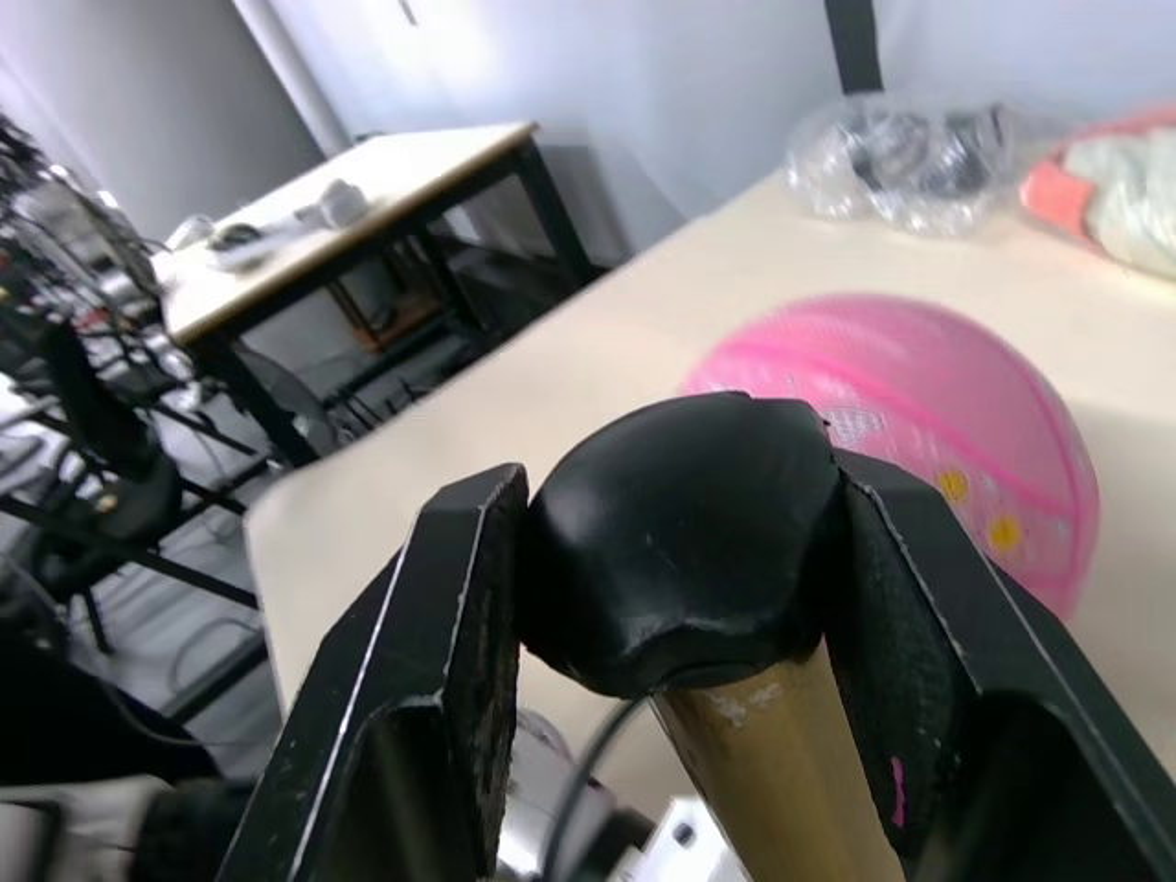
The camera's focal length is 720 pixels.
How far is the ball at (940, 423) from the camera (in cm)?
24.3
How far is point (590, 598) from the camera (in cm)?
7.6
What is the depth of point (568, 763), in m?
0.240
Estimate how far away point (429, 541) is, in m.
0.073
